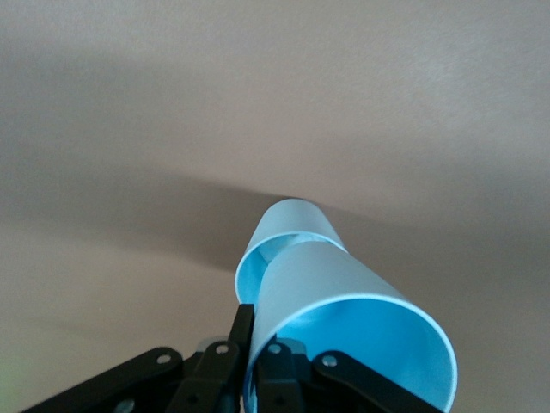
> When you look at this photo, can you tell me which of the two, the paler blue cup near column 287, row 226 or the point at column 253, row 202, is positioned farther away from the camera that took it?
The point at column 253, row 202
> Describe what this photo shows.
A black gripper at the bottom edge has its fingers at the rim of a light blue cup, with a second light blue cup just behind it. The background is a plain grey-beige surface with soft shadows across it.
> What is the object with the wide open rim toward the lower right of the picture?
A light blue cup
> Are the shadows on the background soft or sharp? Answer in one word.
Soft
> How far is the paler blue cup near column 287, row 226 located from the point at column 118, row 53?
Approx. 17.1 centimetres
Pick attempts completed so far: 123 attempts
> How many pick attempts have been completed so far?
123 attempts have been completed so far.
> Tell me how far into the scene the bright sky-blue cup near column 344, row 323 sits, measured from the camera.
Approx. 19.0 centimetres
